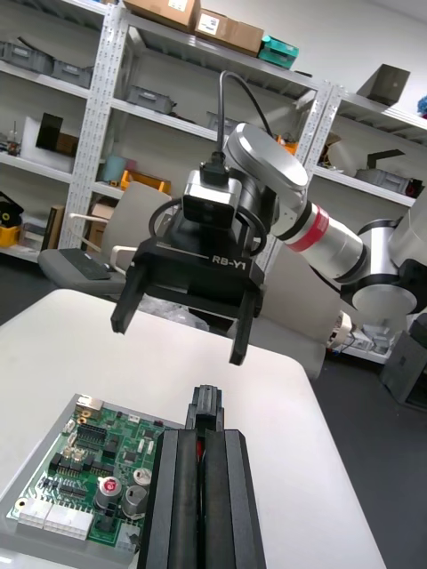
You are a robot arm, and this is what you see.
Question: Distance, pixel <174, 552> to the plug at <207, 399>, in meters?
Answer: 0.06 meters.

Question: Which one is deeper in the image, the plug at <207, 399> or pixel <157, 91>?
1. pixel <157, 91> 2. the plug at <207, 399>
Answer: 1.

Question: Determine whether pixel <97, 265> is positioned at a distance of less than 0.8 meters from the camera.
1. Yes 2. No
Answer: 2.

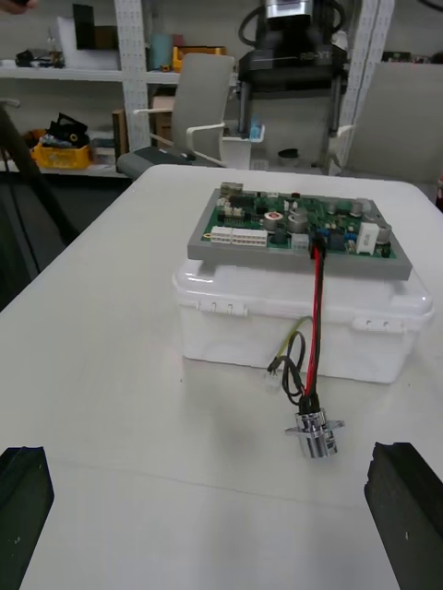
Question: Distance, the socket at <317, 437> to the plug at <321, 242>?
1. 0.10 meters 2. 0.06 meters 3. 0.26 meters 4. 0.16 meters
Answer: 4.

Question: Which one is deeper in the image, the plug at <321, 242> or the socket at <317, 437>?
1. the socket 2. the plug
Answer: 2.

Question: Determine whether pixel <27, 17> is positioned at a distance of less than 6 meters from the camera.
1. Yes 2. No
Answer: 1.

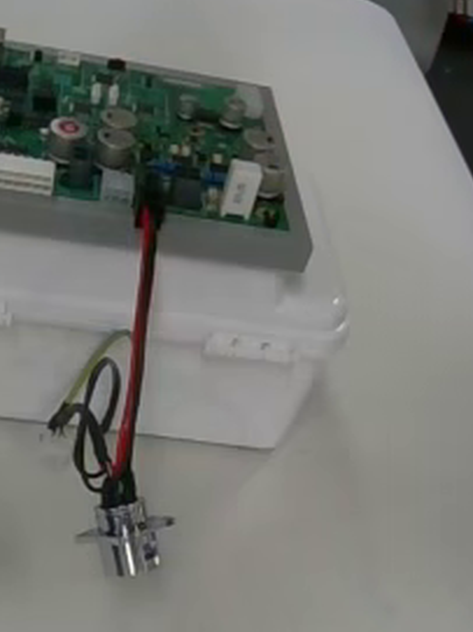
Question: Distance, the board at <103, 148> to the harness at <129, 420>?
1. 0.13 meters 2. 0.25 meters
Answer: 1.

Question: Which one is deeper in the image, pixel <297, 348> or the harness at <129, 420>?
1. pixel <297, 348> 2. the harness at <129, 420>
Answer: 1.

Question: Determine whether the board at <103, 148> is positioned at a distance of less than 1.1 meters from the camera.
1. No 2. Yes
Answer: 2.

